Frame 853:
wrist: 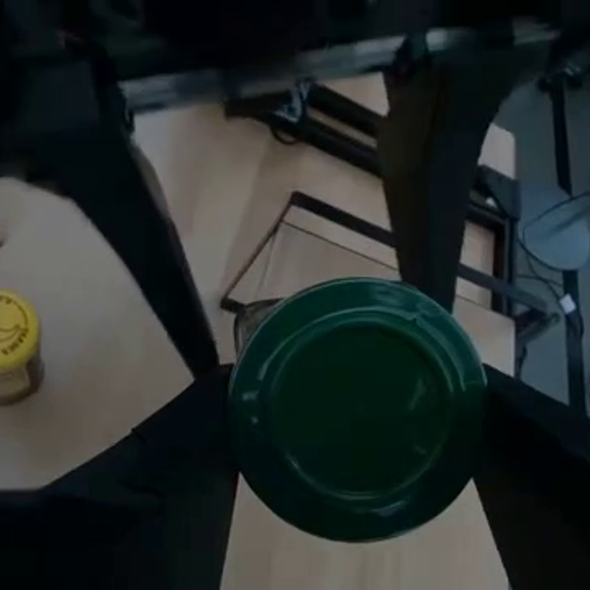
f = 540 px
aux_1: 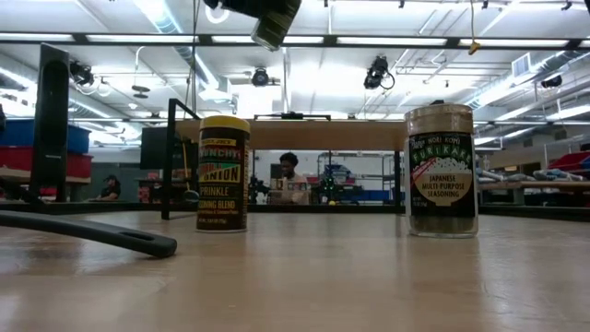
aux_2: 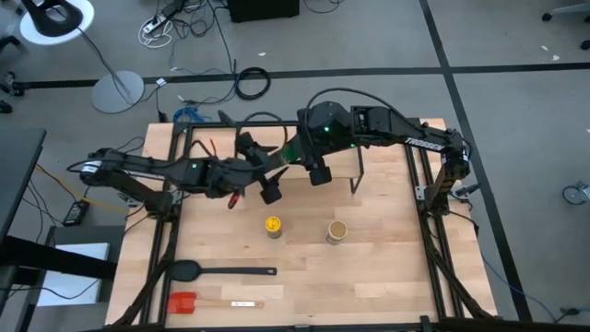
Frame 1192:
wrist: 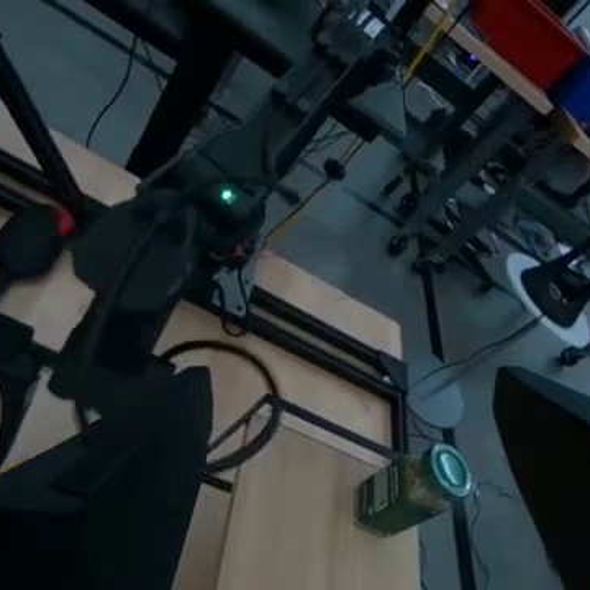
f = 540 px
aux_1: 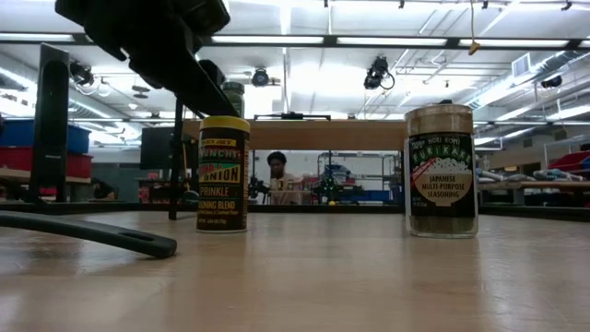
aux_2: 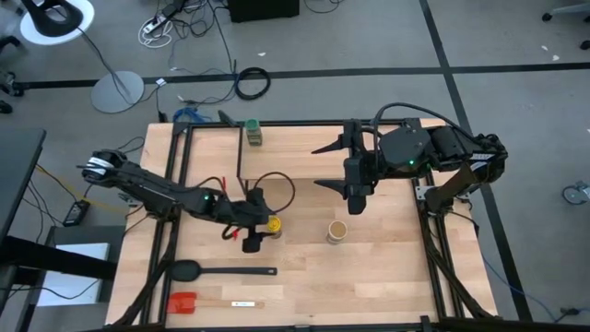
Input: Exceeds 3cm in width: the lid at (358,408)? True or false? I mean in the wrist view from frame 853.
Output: True
